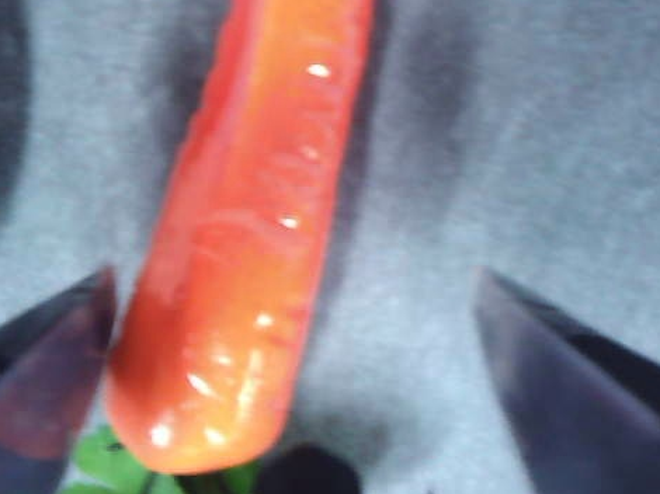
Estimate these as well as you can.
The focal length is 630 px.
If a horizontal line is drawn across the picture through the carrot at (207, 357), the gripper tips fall above it.
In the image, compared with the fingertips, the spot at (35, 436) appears lower.
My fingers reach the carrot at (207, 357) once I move 0.7 inches left, 0.1 inches down and 0.7 inches back.
